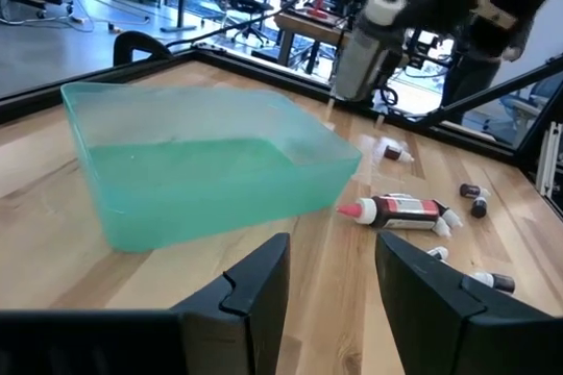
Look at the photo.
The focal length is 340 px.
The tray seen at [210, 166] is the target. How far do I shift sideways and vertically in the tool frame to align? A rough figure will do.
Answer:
The in-plane displacement from the gripper axis to the tray seen at [210, 166] amounts to 12 cm left and 5 cm down.
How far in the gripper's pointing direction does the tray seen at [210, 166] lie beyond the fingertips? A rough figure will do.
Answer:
For the fingertips to be even with the tray seen at [210, 166], the arm must advance 29 cm.
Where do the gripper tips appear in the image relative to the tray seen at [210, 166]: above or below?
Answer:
In the image, the gripper tips are below the tray seen at [210, 166].
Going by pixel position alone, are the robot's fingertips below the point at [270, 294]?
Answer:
No.
